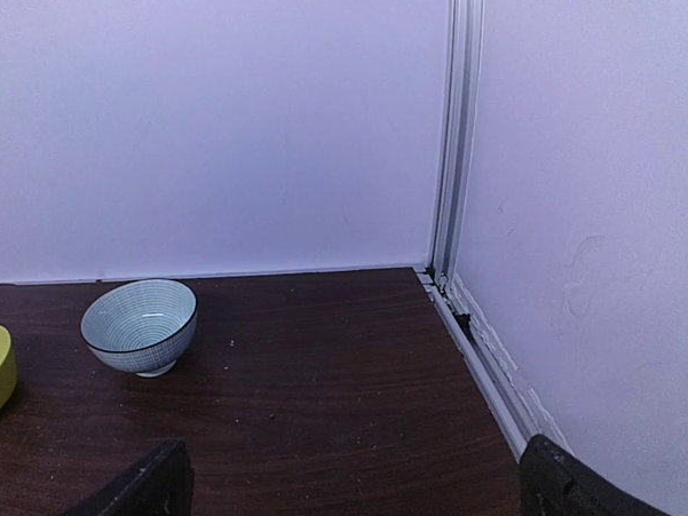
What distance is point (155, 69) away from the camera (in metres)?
0.38

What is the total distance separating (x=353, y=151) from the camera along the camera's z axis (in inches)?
18.01

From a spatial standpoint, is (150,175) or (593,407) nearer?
(593,407)

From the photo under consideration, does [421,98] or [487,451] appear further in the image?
[421,98]

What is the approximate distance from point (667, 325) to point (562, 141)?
172 millimetres

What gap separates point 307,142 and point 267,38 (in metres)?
0.13

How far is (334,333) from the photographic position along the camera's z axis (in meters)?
0.39

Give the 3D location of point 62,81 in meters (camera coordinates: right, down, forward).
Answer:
(-0.350, -0.218, 0.359)

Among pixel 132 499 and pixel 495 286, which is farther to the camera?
pixel 495 286

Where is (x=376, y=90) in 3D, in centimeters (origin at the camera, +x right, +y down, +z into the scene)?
(3.7, -19.6, 42.7)

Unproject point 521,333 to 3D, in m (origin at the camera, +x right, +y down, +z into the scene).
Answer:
(0.182, 0.077, 0.365)

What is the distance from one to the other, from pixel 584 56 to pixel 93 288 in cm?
59.3

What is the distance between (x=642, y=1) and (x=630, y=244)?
16.9 cm

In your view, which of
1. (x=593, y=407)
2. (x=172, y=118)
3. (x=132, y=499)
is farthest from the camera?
(x=172, y=118)

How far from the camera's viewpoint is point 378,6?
38.1 centimetres

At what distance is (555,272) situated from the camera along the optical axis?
0.31 m

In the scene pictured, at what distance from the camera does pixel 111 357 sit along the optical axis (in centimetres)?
26.1

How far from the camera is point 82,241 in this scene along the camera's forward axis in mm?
455

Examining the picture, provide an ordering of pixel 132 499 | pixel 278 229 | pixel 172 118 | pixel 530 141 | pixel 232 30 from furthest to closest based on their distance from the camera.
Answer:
pixel 278 229 > pixel 172 118 > pixel 232 30 > pixel 530 141 > pixel 132 499

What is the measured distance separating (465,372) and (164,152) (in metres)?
0.41

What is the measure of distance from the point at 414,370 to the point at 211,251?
0.30 meters

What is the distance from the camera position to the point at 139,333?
33.7cm

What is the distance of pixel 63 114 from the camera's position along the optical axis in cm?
37.8
